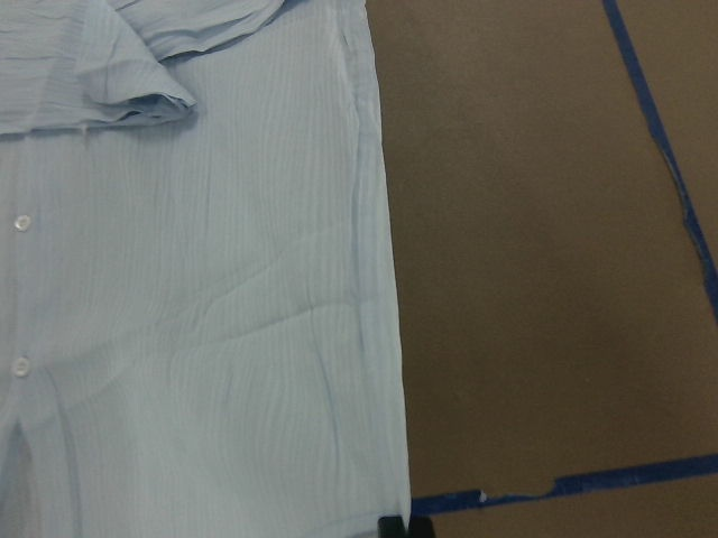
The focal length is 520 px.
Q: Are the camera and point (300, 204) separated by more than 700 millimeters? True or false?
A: False.
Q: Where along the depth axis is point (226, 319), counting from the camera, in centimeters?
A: The depth is 34.1 centimeters.
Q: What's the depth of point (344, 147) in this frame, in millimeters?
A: It's about 367 millimeters away.
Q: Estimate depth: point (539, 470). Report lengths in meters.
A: Depth: 0.293 meters.
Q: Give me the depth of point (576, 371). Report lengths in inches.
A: I'd estimate 12.1 inches.
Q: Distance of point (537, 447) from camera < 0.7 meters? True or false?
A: True.
